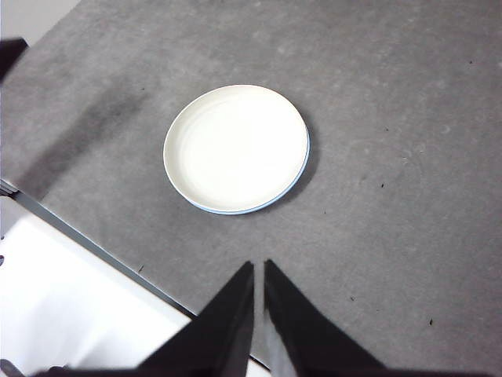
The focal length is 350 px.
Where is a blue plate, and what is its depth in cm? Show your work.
Position in the image: (296, 173)
Edge pixels: (186, 199), (286, 99)
Apparent span = sqrt((286 - 186)^2 + (199 - 99)^2) = 141 px
True span ≈ 20.1 cm
Depth = focal length * true span / apparent span = 350 * 20.1 / 141 = 49.9 cm
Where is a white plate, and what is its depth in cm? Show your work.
Position in the image: (235, 147)
Edge pixels: (186, 199), (286, 99)
Apparent span = sqrt((286 - 186)^2 + (199 - 99)^2) = 141 px
True span ≈ 20.1 cm
Depth = focal length * true span / apparent span = 350 * 20.1 / 141 = 49.9 cm
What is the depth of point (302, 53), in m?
0.583
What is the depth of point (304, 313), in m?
0.085
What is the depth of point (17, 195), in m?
0.565
